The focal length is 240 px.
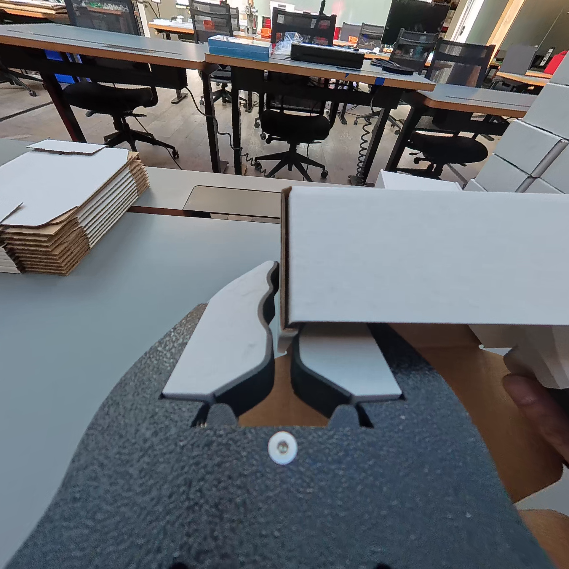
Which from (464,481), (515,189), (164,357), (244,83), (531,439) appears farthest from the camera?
(244,83)

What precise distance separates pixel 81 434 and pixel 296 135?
6.475ft

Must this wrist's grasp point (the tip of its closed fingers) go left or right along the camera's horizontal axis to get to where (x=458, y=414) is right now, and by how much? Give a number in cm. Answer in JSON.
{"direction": "right", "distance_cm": 4.3}

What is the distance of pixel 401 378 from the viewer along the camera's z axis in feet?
0.219

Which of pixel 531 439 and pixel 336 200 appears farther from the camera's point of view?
pixel 531 439

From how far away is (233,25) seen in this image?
3.661 m

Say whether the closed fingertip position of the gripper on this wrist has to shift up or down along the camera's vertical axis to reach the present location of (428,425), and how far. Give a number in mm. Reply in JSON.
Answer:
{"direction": "down", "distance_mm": 44}

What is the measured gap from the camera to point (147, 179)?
454 millimetres

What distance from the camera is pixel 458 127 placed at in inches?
57.27

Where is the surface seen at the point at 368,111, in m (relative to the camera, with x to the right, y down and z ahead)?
(1.406, -2.905, 4.010)

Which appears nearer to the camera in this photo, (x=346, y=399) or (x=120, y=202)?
(x=346, y=399)

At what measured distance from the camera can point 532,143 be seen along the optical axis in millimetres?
389

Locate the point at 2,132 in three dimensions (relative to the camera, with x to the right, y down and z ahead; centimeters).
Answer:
(-263.7, -142.6, 223.3)

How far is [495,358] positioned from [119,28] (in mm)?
2766

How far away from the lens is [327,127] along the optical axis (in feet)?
5.710

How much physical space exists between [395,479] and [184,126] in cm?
352.9

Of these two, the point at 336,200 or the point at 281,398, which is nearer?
the point at 336,200

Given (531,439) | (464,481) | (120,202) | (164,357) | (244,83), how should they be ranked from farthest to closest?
(244,83), (120,202), (531,439), (164,357), (464,481)

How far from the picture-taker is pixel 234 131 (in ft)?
5.634

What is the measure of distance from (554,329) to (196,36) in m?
4.054

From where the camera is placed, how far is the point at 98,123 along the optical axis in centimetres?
254.0

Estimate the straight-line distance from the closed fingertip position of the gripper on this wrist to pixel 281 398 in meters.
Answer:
0.123

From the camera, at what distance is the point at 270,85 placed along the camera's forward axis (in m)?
1.356

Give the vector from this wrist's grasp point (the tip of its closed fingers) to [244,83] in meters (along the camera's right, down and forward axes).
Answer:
(-0.222, -1.122, 1.202)

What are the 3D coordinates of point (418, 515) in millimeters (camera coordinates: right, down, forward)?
(23, 39, 41)

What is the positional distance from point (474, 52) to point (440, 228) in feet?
8.953

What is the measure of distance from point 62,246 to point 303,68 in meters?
1.439
